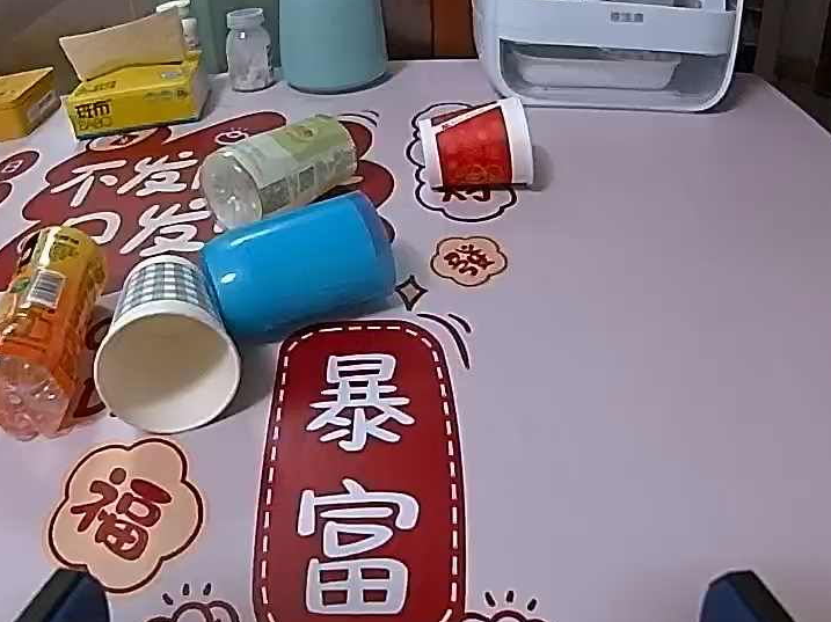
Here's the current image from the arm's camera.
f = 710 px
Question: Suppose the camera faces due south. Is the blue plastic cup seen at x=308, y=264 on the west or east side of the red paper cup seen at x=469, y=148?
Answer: east

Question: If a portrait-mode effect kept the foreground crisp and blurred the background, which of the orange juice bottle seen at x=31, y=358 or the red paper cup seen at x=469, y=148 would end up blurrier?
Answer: the red paper cup

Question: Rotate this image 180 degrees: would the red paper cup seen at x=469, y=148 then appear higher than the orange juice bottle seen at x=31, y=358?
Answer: no

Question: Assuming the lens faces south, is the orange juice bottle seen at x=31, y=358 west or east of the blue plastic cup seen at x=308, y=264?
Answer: east

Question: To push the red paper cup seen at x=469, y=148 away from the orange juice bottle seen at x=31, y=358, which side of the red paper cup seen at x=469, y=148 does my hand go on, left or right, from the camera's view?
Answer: left

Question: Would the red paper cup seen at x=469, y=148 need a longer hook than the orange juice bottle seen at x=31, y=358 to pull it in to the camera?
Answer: yes

